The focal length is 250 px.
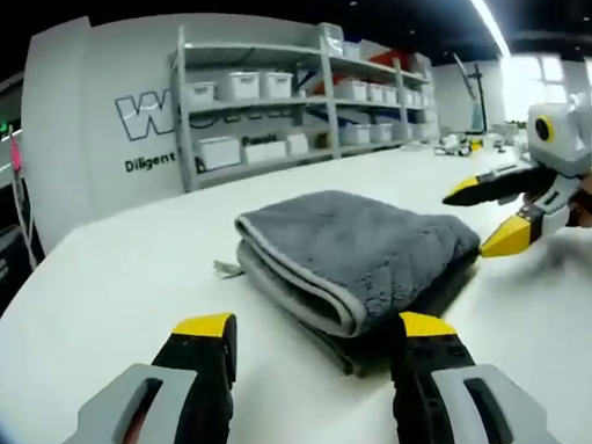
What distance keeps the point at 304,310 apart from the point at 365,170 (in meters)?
0.68

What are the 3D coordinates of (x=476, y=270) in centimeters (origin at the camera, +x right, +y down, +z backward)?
(16.4, 4.8, -17.8)

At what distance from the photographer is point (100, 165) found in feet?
5.67

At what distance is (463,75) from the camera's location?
138.6cm

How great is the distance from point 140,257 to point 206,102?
195.2 centimetres

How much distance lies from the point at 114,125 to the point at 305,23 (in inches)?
112.47

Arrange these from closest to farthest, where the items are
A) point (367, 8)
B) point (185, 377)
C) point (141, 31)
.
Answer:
point (185, 377) → point (141, 31) → point (367, 8)

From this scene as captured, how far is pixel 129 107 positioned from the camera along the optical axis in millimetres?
1789

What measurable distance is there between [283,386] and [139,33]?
9.847ft

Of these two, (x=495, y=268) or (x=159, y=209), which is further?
(x=159, y=209)

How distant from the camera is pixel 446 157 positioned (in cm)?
87.5

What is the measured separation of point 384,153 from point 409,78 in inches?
130.08

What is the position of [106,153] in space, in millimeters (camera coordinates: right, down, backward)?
(-1808, -603, -1742)

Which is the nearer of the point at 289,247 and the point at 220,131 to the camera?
the point at 289,247

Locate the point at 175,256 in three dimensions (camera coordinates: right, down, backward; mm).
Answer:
(-165, 49, -306)

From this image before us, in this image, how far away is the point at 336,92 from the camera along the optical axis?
282.3 cm

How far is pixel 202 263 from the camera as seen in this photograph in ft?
0.92

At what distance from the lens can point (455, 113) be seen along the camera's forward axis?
4.32 m

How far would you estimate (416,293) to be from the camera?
0.395 ft

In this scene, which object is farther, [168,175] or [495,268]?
[168,175]

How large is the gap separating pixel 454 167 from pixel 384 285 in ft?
2.36

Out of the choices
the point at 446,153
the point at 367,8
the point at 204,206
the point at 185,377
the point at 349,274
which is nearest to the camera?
the point at 185,377

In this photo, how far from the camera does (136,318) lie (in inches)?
7.11
